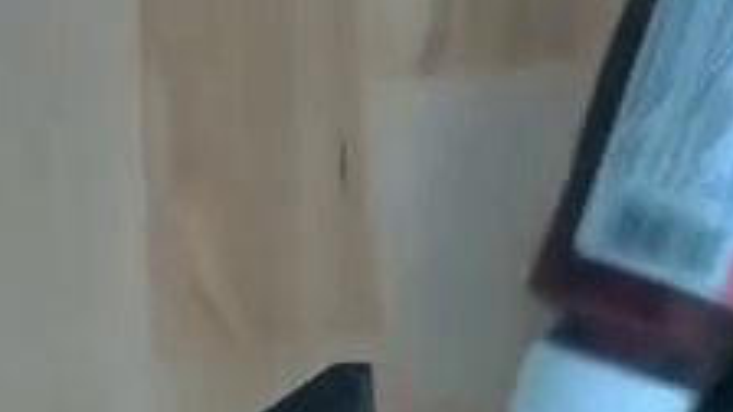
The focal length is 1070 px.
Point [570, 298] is 1 in above the table.
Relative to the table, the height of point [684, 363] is 1 in.
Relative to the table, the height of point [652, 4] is 1 in.
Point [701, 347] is 1 in above the table.
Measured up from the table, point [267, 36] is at 0 in.
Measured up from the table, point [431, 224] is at 0 in.
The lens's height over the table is 8 in.
